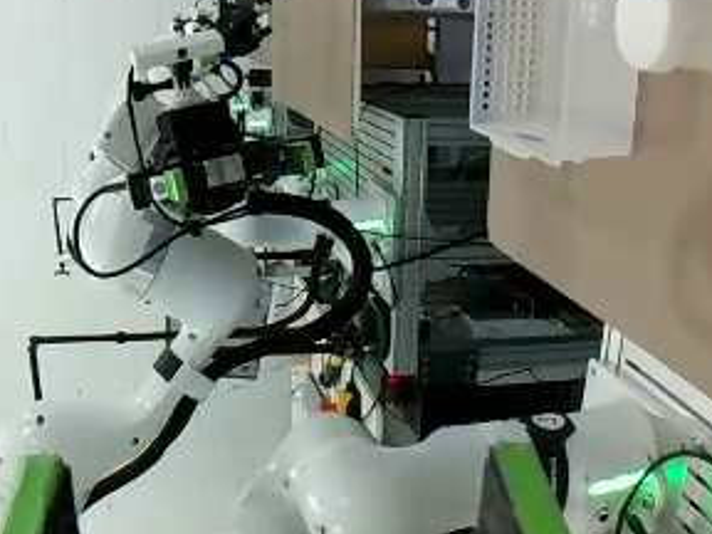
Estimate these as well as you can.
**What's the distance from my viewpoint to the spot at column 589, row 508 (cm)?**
It's about 90.6 centimeters away.

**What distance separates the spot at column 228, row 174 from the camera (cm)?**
Looks like 67.4 centimeters.

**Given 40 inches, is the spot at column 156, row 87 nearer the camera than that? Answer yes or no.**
yes

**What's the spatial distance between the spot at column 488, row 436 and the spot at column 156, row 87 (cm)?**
My estimate is 48.4 centimeters.

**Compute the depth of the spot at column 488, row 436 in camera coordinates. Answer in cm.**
Around 91.4 centimeters.

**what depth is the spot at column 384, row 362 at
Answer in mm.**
About 2018 millimeters.

